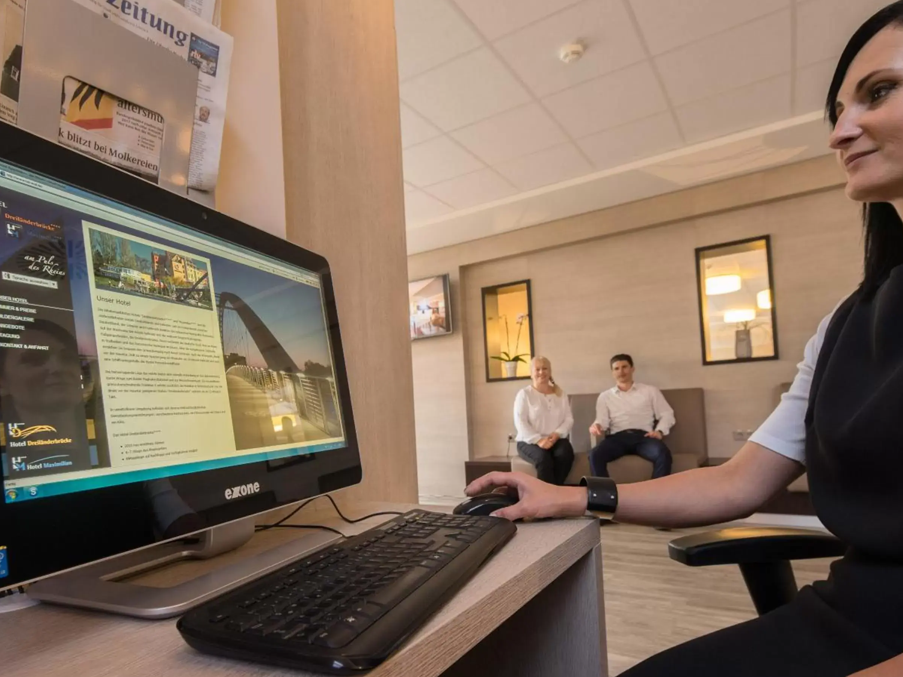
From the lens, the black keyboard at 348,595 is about 61cm away.
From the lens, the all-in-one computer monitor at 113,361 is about 70cm away.
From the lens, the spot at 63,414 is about 64cm away.
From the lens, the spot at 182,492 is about 72cm away.
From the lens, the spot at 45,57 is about 87cm away.
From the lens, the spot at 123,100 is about 96cm away.
